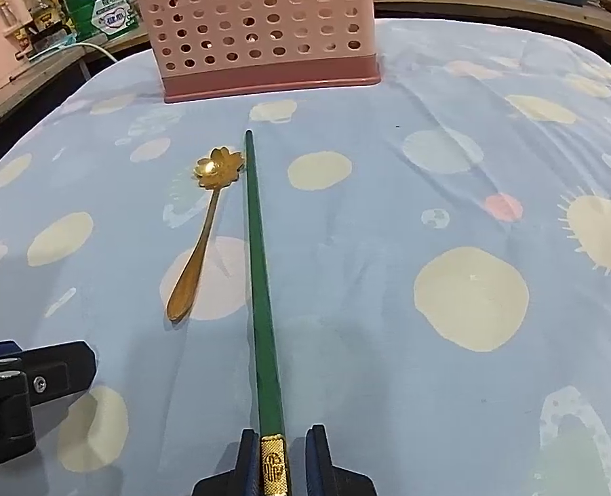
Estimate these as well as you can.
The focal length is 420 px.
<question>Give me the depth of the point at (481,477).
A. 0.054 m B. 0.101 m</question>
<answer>B</answer>
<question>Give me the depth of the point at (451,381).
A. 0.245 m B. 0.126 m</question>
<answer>B</answer>
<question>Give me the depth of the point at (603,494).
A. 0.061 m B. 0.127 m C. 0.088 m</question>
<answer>C</answer>
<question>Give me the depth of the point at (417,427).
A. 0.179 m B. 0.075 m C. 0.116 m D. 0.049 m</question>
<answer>C</answer>
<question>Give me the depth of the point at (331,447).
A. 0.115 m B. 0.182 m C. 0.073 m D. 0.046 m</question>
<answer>A</answer>
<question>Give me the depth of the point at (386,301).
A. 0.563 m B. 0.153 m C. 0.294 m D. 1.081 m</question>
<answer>B</answer>
